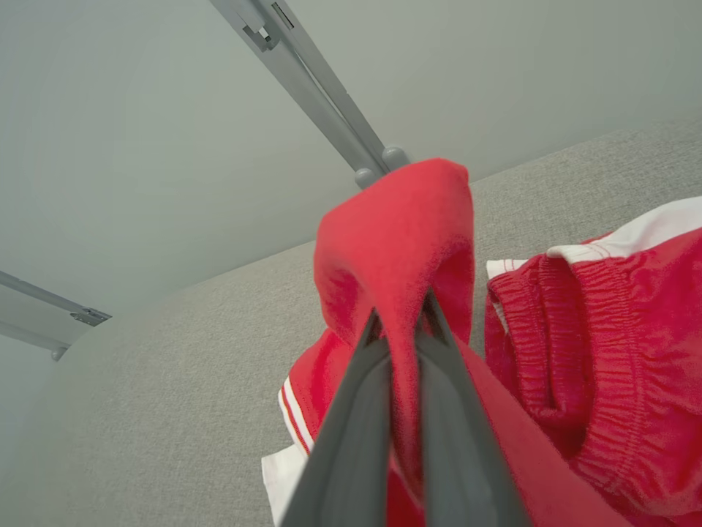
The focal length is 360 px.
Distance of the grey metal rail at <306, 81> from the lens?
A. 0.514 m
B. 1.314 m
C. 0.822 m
A.
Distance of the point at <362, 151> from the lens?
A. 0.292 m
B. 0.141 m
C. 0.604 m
C.
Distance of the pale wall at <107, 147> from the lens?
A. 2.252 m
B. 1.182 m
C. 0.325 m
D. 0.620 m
D.
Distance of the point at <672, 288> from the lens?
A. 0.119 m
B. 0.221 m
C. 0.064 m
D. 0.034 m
A.
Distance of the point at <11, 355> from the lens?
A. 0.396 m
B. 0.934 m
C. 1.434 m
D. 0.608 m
B.
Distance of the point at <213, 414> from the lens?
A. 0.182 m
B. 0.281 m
B.
